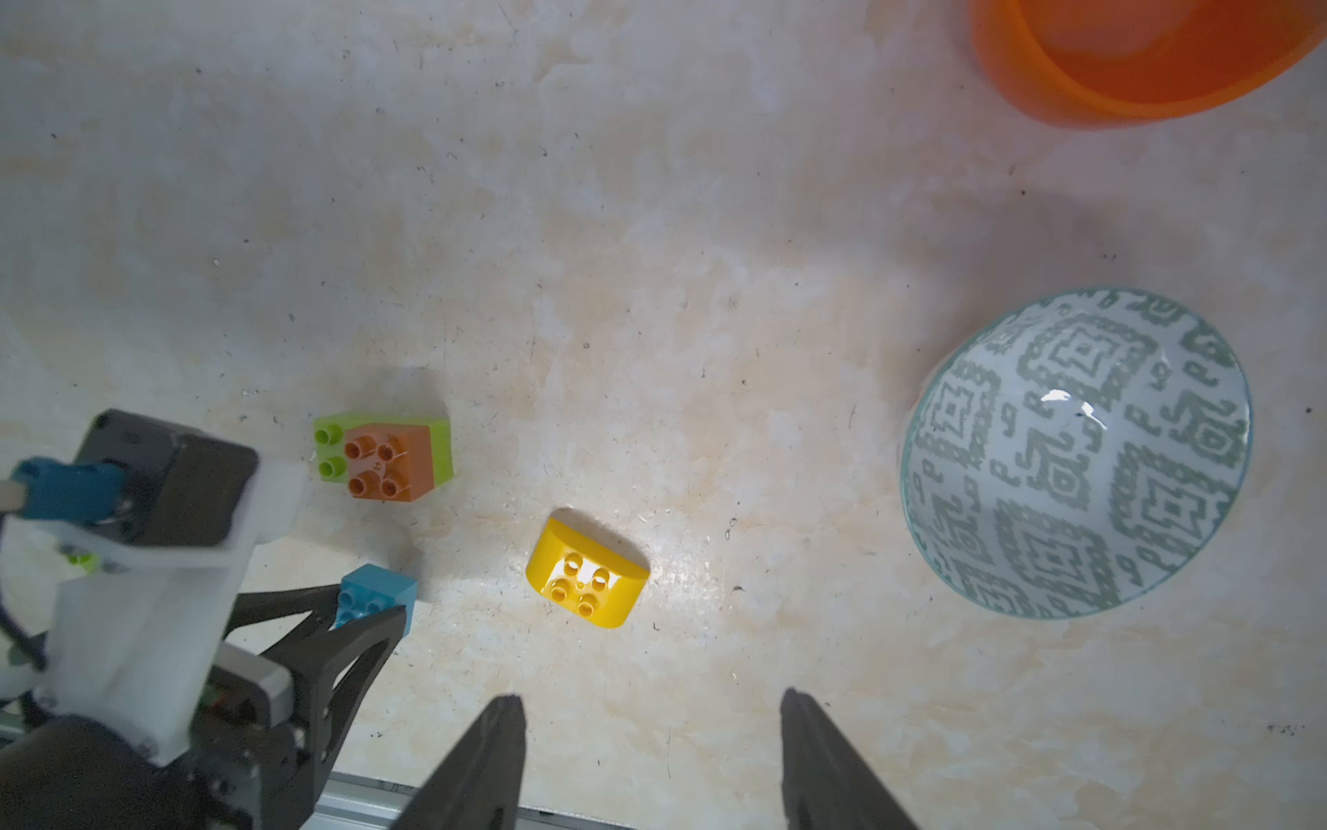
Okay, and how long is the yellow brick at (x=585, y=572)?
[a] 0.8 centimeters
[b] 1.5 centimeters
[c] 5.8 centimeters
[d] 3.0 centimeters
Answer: [c]
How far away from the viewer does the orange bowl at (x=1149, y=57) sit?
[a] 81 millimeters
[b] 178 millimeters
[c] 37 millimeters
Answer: [b]
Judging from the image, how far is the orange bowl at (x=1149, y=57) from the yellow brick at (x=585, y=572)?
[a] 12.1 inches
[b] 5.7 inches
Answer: [a]
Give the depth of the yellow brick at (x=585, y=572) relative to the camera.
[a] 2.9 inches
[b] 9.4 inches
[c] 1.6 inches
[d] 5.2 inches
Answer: [b]
